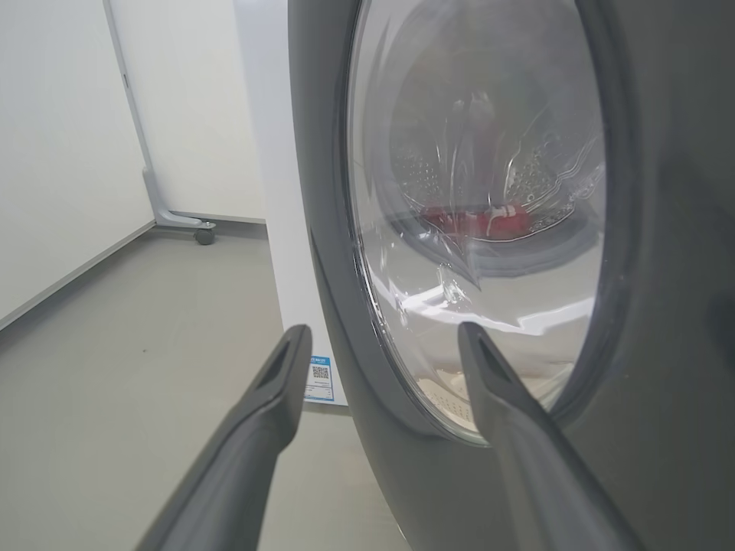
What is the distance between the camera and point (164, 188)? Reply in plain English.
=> From the lens, point (164, 188) is about 118.1 cm away.
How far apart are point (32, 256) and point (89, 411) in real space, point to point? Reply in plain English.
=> Point (32, 256) and point (89, 411) are 42.0 cm apart.
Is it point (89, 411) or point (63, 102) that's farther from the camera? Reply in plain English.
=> Of point (89, 411) and point (63, 102), the more distant from the viewpoint is point (63, 102).
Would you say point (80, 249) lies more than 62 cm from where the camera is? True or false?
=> True.
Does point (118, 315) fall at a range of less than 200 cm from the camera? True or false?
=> True.
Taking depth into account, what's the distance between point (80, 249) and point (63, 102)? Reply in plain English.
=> The distance from point (80, 249) to point (63, 102) is 34.5 cm.
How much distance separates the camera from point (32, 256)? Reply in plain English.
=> The distance from the camera to point (32, 256) is 81.5 cm.
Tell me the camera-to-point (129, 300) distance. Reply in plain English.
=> The estimated depth of point (129, 300) from the camera is 92.6 cm.
